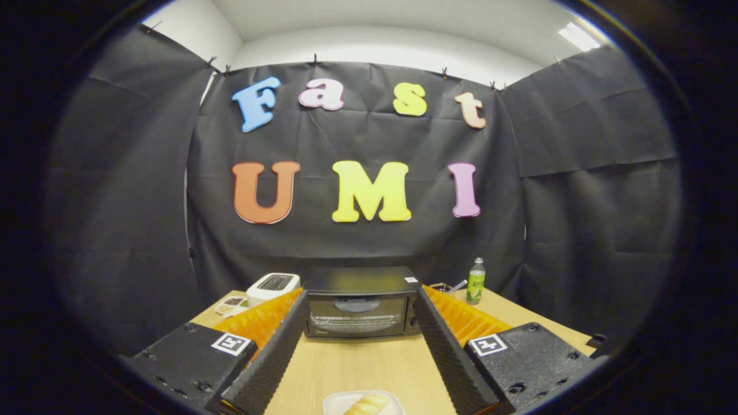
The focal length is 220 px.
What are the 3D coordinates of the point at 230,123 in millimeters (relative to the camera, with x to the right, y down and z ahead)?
(-691, -481, 821)

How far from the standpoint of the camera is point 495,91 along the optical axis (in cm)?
109.3

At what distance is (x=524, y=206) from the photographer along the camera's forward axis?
1.003m

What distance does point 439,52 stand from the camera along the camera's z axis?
3.612 feet

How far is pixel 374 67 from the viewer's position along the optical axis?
986mm

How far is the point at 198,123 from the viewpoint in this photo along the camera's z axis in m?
0.734

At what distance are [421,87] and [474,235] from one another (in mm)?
982

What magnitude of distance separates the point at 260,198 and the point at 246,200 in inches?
2.52

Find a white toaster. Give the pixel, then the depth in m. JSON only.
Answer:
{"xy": [272, 287], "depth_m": 0.534}

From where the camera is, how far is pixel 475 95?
1068mm

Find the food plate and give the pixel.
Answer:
(366, 410)

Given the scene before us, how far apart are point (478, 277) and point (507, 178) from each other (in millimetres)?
711

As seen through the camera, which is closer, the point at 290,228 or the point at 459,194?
the point at 290,228

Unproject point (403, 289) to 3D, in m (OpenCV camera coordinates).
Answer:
(0.085, 0.234, 0.494)

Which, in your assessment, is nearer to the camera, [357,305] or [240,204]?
[357,305]

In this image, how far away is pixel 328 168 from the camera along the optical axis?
0.911 meters

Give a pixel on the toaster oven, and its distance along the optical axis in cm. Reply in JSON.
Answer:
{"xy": [360, 303], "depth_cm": 45.6}

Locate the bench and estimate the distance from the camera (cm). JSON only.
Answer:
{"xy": [360, 363], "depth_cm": 38.1}

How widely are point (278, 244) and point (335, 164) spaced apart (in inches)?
18.13

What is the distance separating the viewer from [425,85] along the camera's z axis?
3.393ft

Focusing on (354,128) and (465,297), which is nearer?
(465,297)
